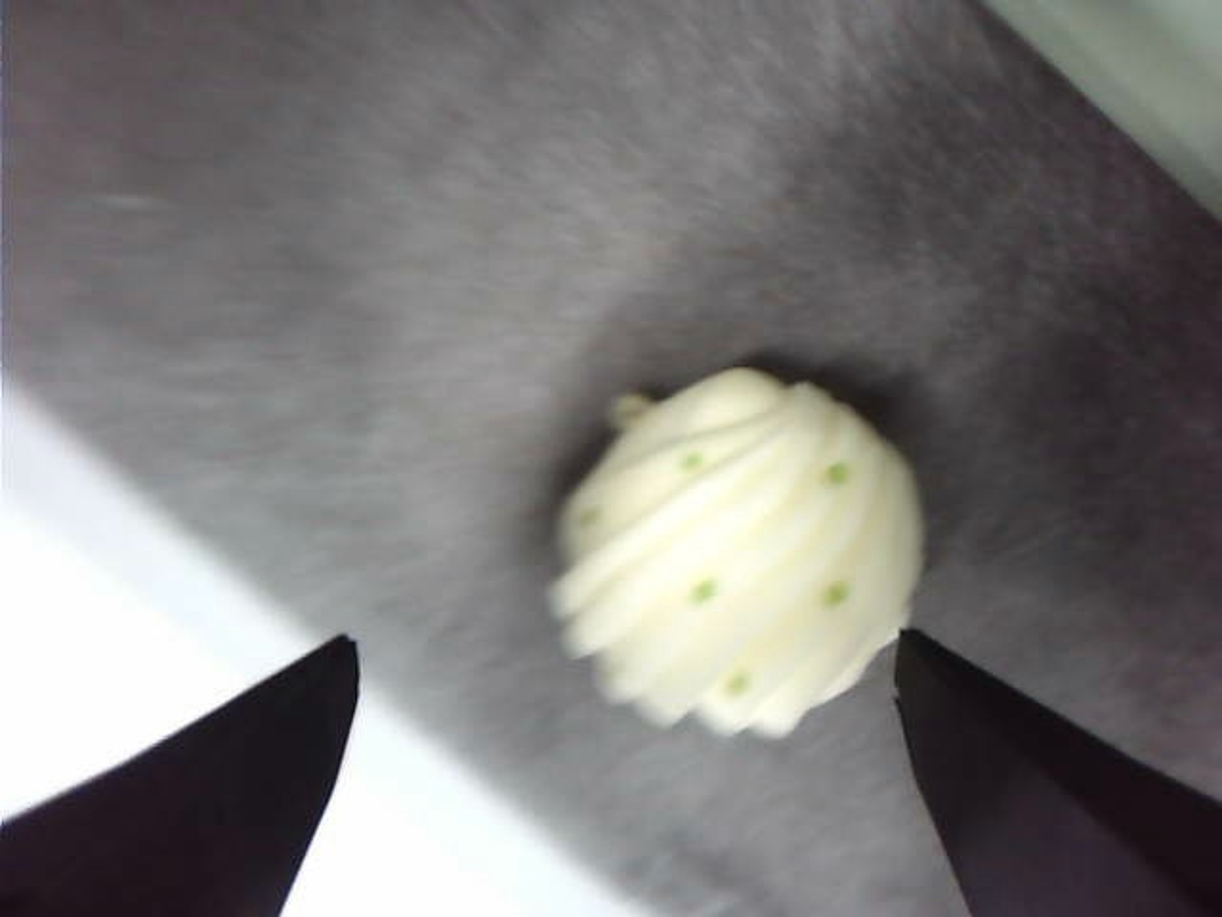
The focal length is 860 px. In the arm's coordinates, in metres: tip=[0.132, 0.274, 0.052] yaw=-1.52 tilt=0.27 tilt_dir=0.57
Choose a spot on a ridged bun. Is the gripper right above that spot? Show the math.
Ridged bun: pixel (743, 551)
Going straight down, the gripper lands at: (635, 656)
Offset right in the picture ≈ 0.015 m
Offset up in the picture ≈ 0.017 m
Picture right, in the arm's axes = (cos(yaw), sin(yaw)) = (cos(-1.52), sin(-1.52)) = (0.051, -0.999)
Picture up, in the arm's axes = (-sin(yaw), cos(yaw)) = (0.999, 0.051)
Move = offset right × picture right + offset up × picture up = 0.015 × (0.051, -0.999) + 0.017 × (0.999, 0.051) = (0.018, -0.014) m
Target = tip + move = (0.132, 0.274) + (0.018, -0.014) = (0.150, 0.260) m
Length of the move = √(0.018² + (-0.014)²) = 0.023 m
Lined up (within 0.02 m)? 0.023 ≥ 0.02, so no
